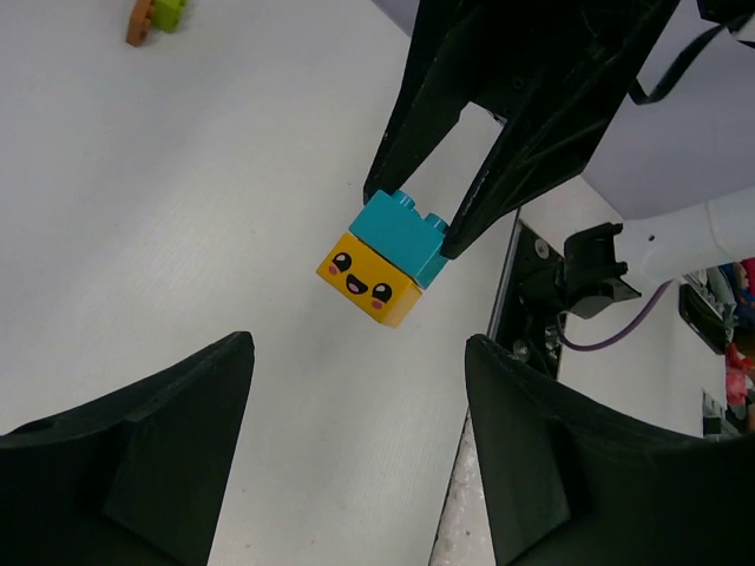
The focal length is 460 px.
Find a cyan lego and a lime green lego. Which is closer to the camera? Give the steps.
Cyan lego: at (407, 238), depth ≈ 16.1 cm
Lime green lego: at (166, 22), depth ≈ 41.1 cm
Depths: 16.1 < 41.1
Closer: cyan lego
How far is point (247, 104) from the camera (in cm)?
44.8
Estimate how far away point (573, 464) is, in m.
0.068
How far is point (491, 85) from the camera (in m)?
0.196
